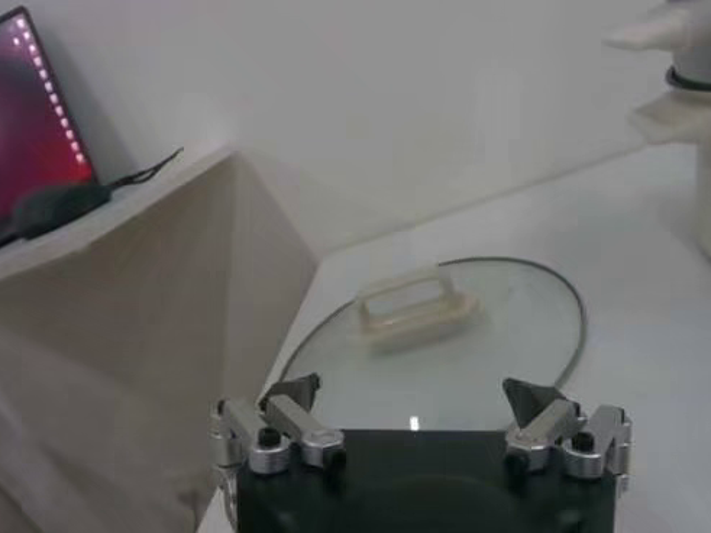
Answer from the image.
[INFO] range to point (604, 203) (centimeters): 51
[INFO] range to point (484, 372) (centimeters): 36
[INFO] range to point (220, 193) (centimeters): 72
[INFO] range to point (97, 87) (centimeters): 68
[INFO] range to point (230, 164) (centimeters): 70
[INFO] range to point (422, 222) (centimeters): 69
